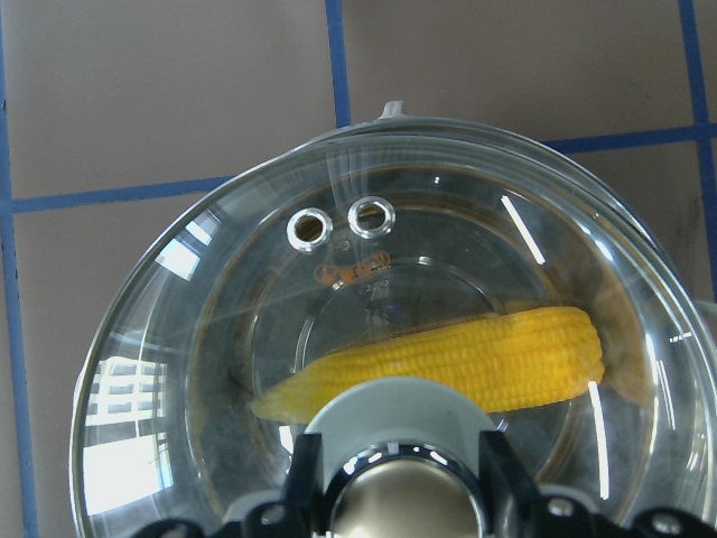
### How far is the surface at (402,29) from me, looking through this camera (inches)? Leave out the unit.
14.0

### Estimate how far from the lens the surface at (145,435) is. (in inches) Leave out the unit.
8.7

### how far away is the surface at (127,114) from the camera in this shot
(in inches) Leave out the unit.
14.3

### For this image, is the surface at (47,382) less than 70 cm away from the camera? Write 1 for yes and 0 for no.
1

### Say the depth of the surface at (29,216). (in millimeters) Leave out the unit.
363

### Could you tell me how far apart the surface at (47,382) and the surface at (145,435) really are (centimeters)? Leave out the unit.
18.6

